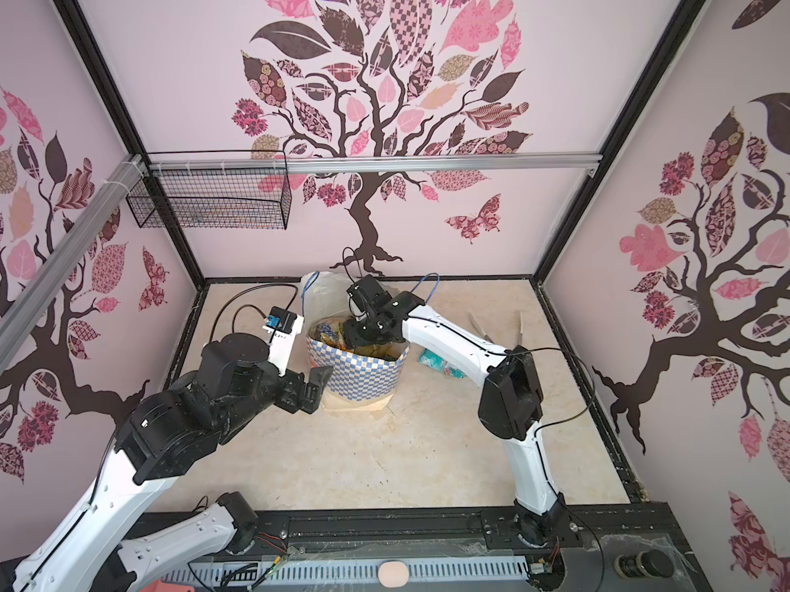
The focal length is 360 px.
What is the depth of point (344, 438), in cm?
89.7
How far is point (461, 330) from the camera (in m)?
0.601
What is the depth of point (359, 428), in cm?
91.0
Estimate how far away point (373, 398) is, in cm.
86.9
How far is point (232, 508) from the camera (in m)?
0.659
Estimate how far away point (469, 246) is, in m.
1.201
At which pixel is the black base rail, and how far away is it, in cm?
(578, 555), 74.0 cm
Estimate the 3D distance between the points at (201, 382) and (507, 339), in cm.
91.1
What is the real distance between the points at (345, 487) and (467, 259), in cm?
81.5
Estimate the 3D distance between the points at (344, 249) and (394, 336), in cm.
21.8
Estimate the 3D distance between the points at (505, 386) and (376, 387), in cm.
35.1
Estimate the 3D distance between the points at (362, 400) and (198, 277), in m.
0.743
